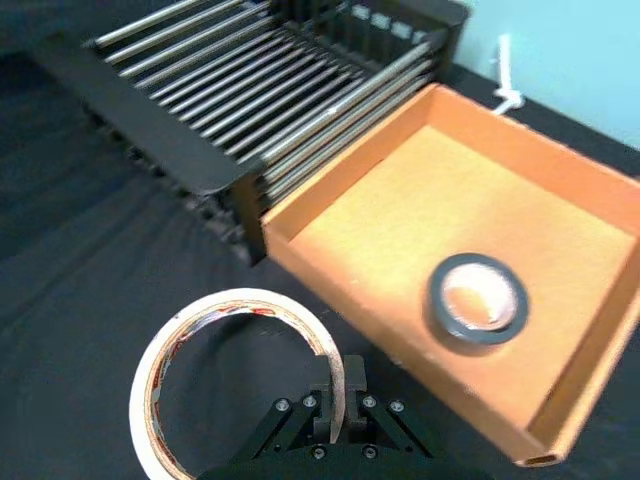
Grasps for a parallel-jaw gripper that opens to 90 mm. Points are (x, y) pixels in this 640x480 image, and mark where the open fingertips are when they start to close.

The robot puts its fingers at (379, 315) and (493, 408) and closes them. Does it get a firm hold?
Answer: No

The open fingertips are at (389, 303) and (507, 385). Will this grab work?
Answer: No

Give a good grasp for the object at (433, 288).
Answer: [[415, 273], [528, 349]]

